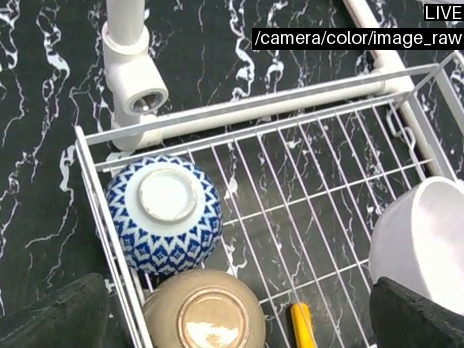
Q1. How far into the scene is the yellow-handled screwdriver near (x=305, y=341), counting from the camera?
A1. approx. 18.0 inches

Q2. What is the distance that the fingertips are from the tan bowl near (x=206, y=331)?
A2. approx. 8.1 inches

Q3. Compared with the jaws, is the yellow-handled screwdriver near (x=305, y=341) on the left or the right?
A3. right

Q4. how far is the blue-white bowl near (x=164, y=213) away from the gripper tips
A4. approx. 9.1 inches

